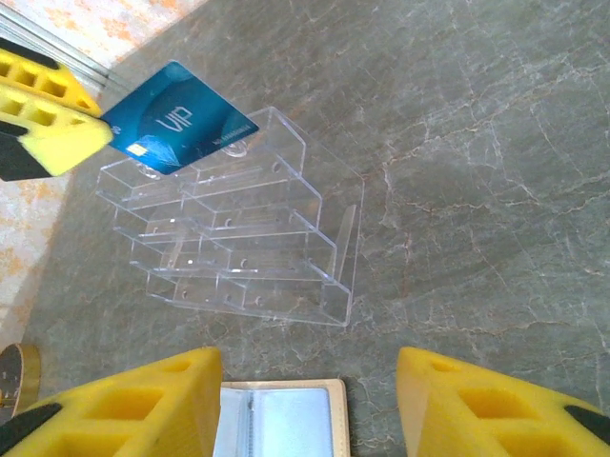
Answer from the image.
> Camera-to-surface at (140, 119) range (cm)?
approximately 19.1 centimeters
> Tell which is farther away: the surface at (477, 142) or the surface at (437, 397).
the surface at (477, 142)
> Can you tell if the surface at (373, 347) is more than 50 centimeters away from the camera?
no
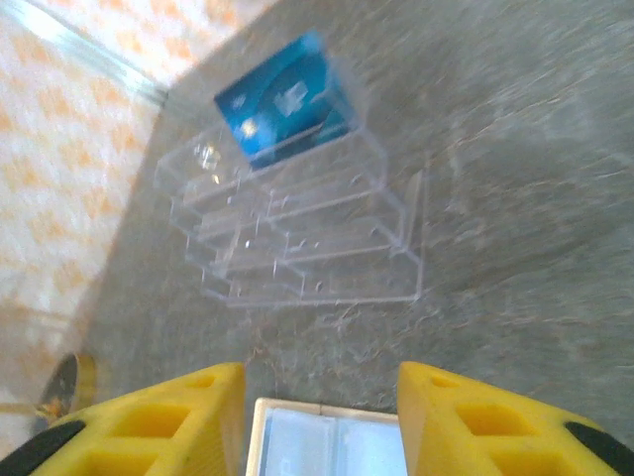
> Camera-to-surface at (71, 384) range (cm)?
approximately 51.4 centimeters
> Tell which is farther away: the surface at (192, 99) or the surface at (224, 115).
the surface at (192, 99)
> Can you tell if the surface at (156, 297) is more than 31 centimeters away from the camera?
yes
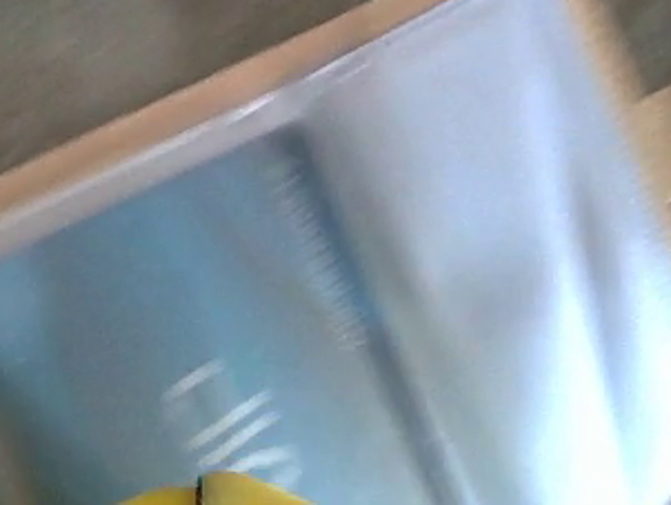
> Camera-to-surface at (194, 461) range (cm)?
approximately 10.4 centimeters
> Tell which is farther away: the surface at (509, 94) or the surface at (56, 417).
the surface at (509, 94)
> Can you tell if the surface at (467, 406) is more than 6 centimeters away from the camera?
yes
